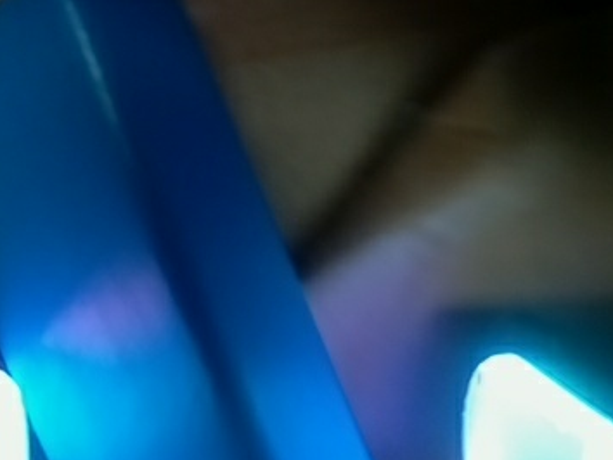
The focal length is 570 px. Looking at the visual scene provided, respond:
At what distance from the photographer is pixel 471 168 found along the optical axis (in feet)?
0.335

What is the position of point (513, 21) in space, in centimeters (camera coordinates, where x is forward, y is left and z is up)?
(10.0, -3.6, 3.6)

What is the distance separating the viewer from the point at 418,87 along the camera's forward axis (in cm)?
10.1

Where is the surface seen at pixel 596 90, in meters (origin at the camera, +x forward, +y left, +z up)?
(0.101, -0.050, 0.024)

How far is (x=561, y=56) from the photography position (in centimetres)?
10.1

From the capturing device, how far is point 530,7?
10.0 cm

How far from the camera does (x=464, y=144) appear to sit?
0.334 ft

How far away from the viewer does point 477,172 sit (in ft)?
0.336

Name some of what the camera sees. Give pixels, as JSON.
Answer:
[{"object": "blue block", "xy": [148, 268]}]

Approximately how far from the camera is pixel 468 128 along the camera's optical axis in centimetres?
10.2

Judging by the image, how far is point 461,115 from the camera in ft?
0.332
